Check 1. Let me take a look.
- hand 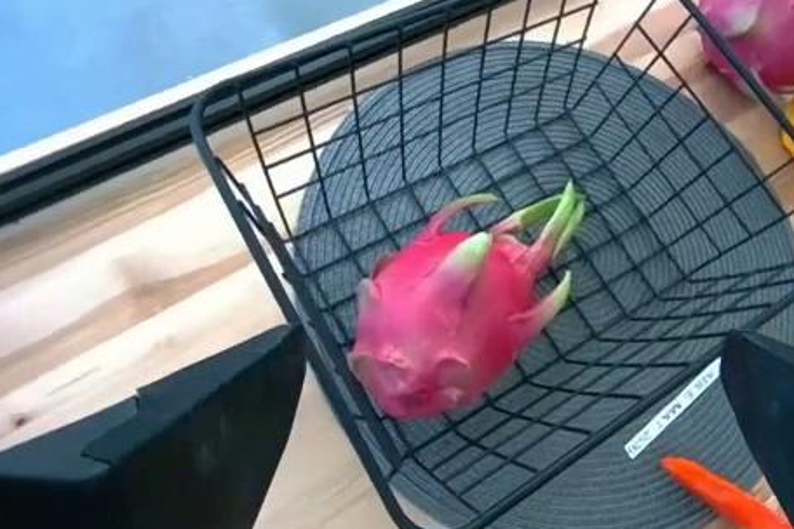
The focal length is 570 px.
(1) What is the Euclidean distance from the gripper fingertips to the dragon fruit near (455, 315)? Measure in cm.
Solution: around 17 centimeters
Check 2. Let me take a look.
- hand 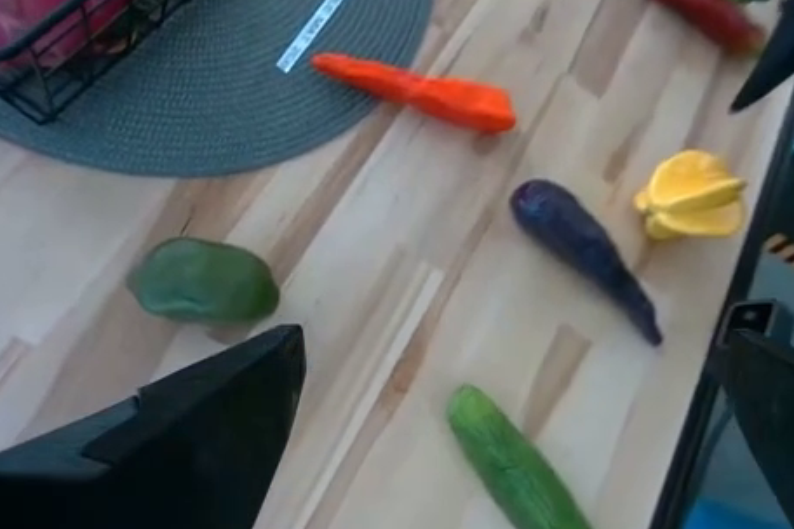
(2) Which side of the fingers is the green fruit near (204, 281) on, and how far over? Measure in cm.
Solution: left: 15 centimeters
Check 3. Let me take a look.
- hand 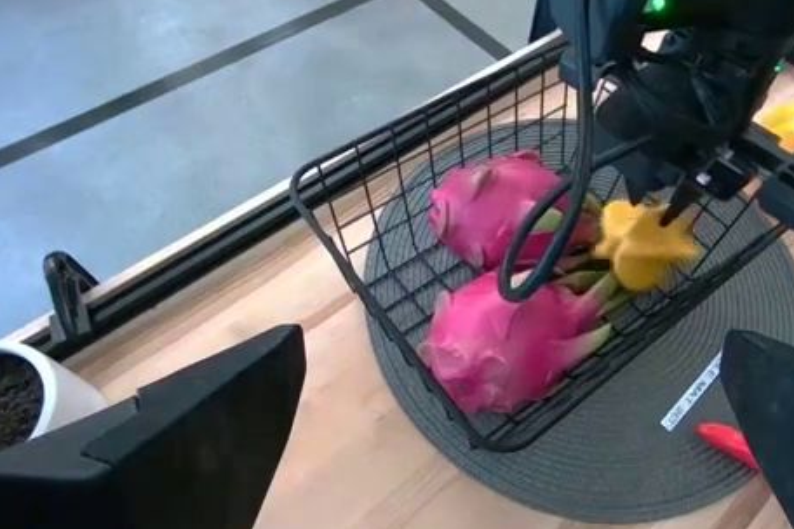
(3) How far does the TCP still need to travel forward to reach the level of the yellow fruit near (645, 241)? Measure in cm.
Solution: around 30 centimeters
